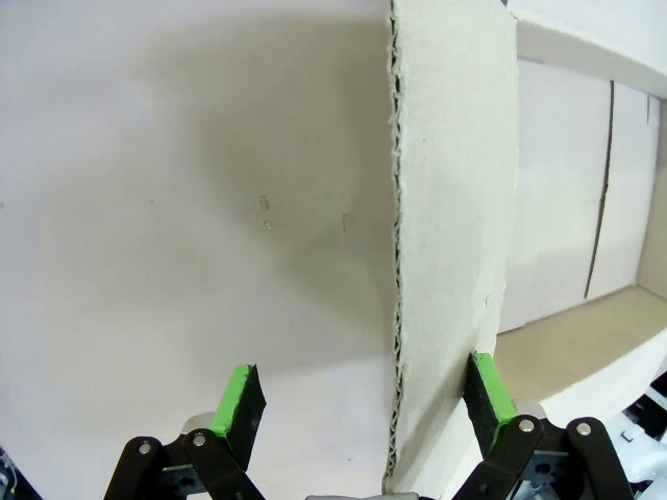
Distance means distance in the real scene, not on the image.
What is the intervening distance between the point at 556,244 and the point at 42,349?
17.78 inches

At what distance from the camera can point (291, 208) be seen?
0.241 m

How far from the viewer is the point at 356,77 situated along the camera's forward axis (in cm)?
22.2

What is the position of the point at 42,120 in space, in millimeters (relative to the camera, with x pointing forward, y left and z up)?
(175, 182, 85)

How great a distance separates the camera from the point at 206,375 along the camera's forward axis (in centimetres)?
26.9

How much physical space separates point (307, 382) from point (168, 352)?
0.114m

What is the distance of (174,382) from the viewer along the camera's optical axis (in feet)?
0.865

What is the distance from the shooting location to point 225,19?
0.188 meters

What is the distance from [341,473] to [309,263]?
24.5 centimetres

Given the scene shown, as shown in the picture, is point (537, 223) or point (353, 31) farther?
point (537, 223)

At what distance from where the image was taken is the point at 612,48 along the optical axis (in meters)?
0.153

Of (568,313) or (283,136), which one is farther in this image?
(568,313)

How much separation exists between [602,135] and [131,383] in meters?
0.474

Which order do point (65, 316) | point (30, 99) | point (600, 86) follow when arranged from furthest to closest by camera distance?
point (600, 86) → point (65, 316) → point (30, 99)

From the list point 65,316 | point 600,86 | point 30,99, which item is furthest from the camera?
point 600,86

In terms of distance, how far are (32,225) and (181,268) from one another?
0.112 meters

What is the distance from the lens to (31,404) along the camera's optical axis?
0.774 feet

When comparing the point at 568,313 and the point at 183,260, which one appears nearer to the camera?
the point at 183,260

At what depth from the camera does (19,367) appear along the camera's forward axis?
22.3 centimetres

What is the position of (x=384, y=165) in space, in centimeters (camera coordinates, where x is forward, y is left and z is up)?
(24.8, -3.4, 6.1)

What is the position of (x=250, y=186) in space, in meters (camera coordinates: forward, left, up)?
(0.230, 0.052, 0.043)

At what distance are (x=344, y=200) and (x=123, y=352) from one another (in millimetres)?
196

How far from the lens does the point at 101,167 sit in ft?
0.651
